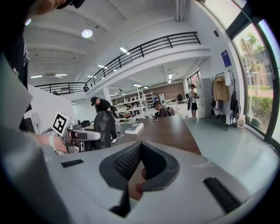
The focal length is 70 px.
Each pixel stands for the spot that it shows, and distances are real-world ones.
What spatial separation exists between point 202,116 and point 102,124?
155.13 inches

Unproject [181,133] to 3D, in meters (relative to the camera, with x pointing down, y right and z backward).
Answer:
(0.248, 0.438, -0.630)

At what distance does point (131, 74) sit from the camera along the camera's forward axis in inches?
110.89

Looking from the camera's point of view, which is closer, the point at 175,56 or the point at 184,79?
the point at 175,56

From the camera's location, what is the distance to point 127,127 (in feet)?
10.54

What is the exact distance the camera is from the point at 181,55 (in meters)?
1.78

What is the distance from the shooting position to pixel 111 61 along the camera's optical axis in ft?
10.13

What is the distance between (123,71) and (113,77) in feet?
2.55

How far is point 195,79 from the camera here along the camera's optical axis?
11.878ft

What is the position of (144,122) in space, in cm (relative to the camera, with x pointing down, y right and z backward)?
(22.8, 7.5, -116.0)

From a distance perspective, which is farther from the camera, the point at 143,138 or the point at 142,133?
the point at 142,133

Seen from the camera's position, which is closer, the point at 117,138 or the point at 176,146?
the point at 176,146

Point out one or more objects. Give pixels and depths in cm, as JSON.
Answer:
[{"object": "case", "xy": [104, 129], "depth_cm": 20.1}]

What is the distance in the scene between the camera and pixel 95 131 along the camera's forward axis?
7.05 inches

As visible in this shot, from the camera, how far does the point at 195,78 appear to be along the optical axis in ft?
11.89

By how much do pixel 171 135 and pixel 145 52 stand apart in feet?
11.10

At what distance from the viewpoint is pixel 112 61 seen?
311.3cm

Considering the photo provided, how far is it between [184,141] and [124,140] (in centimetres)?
62.5
